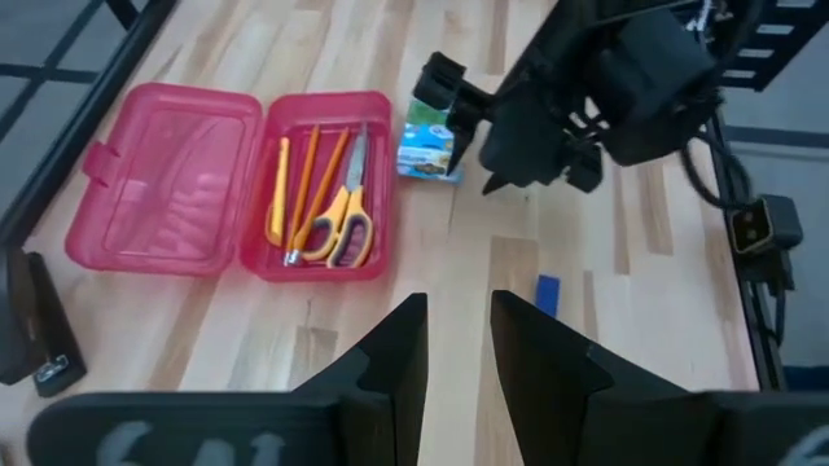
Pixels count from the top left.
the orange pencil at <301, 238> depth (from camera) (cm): 42
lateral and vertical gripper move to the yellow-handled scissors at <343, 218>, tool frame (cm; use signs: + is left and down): [9, 7]
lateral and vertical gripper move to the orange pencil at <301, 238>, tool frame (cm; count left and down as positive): [13, 9]
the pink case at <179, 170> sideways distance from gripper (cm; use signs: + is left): 26
